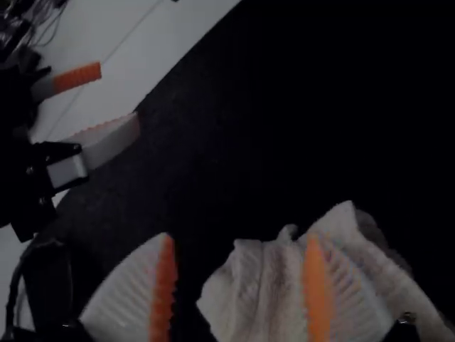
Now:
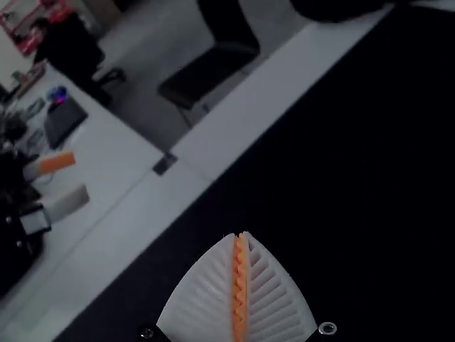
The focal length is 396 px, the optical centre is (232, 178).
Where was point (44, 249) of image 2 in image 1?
[39, 114]
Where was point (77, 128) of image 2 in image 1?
out of view
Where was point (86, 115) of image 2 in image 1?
out of view
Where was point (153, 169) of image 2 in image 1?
out of view
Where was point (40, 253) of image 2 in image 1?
[34, 122]
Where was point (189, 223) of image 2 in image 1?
[213, 50]
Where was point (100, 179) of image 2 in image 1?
[103, 22]
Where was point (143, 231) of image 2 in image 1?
[151, 69]
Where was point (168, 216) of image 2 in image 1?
[184, 45]
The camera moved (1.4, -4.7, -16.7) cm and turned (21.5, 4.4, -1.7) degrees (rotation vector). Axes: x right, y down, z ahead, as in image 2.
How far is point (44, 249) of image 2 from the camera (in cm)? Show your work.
In image 1: (39, 114)
Lens distortion: too large to triangulate
Depth by eye ≈ 77.2 cm
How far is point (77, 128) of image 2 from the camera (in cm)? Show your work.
In image 1: out of view, so can't triangulate
Depth by eye ≈ 116.7 cm
